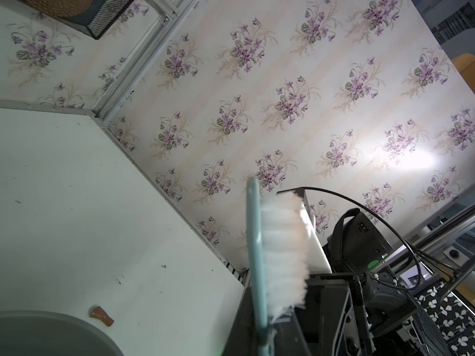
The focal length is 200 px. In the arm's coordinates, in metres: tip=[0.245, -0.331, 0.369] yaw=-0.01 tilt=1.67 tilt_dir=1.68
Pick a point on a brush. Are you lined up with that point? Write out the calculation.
Brush: pixel (256, 284)
Spot straight below the gripper: below the image
Offset right in the image ~ -0.017 m
Offset up in the image ~ -0.014 m (measured in the arm's xy plane; from this camera angle, the point appears above the landing spot)
Image right, in the arm's axes = (cos(yaw), sin(yaw)) = (cos(-0.01), sin(-0.01)) = (1.000, -0.010)
Image up, in the arm's axes = (-sin(yaw), cos(yaw)) = (0.010, 1.000)
Move = offset right * image right + offset up * image up = -0.017 * (1.000, -0.010) + (-0.014) * (0.010, 1.000) = (-0.017, -0.014) m
New position = tip + move = (0.245, -0.331) + (-0.017, -0.014) = (0.228, -0.345) m
Length of the move = sqrt((-0.017)**2 + (-0.014)**2) = 0.022 m
Lined up (within 0.02 m)? 0.022 >= 0.02, so no
